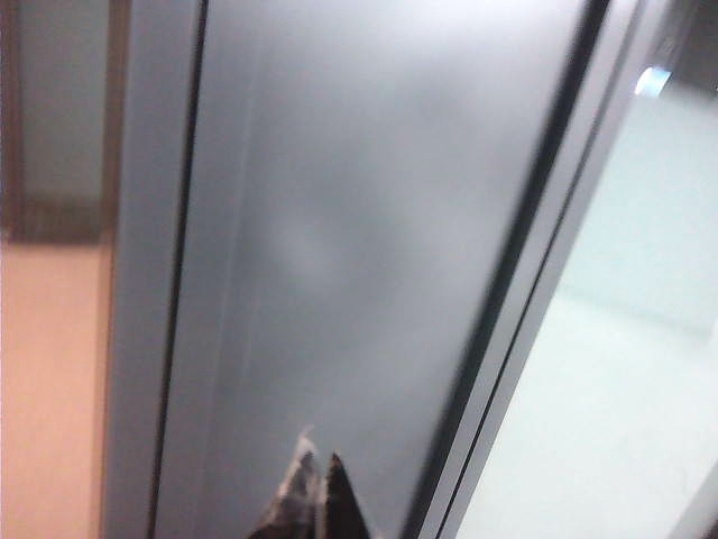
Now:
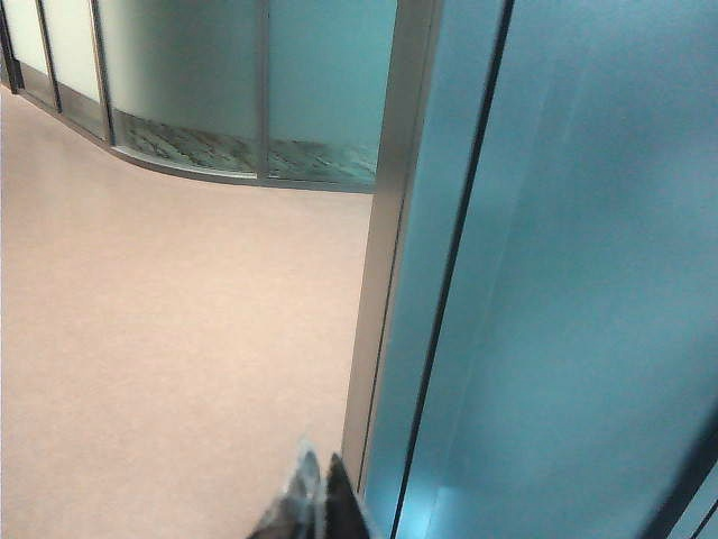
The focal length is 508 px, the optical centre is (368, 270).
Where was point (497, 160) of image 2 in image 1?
[183, 415]
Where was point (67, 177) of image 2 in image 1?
out of view
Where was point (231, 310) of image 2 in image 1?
out of view
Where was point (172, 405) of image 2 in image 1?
out of view
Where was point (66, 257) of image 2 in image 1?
out of view
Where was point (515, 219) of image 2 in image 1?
[208, 448]
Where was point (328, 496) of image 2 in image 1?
on the gripper
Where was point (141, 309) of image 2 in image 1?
out of view
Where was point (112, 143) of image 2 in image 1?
out of view
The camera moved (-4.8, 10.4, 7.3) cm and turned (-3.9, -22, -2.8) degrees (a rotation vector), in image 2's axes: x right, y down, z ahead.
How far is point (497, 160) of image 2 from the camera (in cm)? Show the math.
Match in image 1: (183, 415)
Lens distortion: small
With the camera's turn undone = (183, 415) rotated by (3.9, 22, 2.8) degrees = (381, 366)
Parallax in y = 366 − 160 = 206 px
Pixels from centre = 366 − 270 = 96 px
Depth = (focal length × move down − pixels from centre × move ahead) / parallax = (508 × 10.4 − 96 × 7.3) / 206 = (5283.2 − 700.8) / 206 = 4582.4 / 206 = 22.2 cm
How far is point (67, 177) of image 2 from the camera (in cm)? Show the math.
Match in image 1: out of view, so can't triangulate
Depth ≈ 234.3 cm
